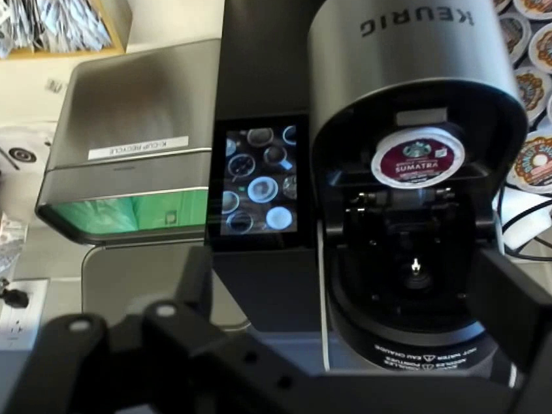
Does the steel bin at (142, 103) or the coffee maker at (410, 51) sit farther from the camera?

The steel bin

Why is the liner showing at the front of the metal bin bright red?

The liner showing at the front of the metal bin is green, not red.

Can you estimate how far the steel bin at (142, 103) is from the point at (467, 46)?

15.8 inches

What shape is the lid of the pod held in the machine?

Round

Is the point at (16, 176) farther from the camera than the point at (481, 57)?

Yes

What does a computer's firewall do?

It monitors network traffic and blocks connections that its rules don't allow.

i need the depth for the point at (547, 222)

18.4 inches

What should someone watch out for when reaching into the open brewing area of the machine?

Sharp needles and hot water

